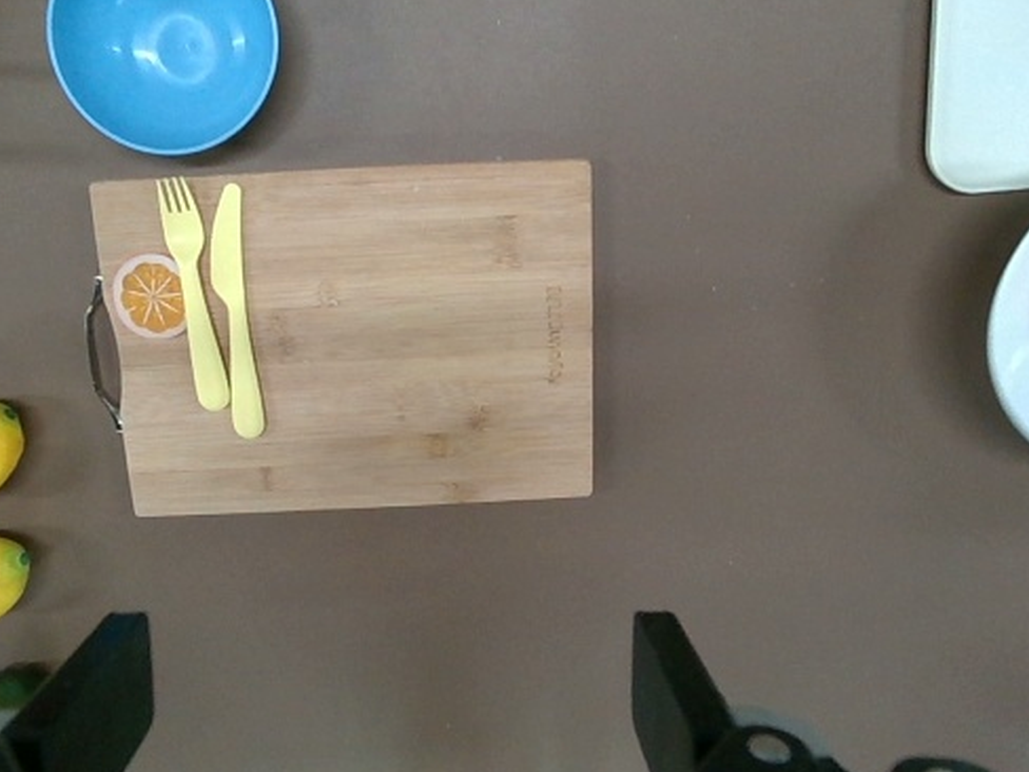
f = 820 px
Prompt: Locate the cutting board at column 422, row 296 first; is the orange at column 150, row 306 on its left or right side in the image? Answer in JSON.
Response: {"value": "left"}

Prompt: Does the width of the orange at column 150, row 306 exceed 9 cm? Answer in JSON.
Response: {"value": false}

